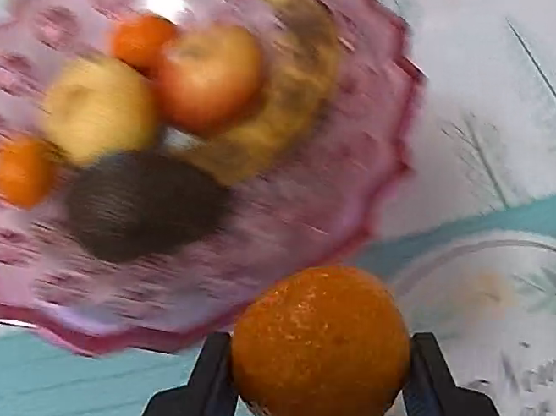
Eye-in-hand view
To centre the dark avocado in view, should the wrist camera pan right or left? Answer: Left
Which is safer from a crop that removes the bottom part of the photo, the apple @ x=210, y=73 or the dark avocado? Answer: The apple
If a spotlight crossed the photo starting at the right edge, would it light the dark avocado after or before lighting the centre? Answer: After
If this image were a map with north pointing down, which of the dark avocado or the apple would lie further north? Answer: The dark avocado
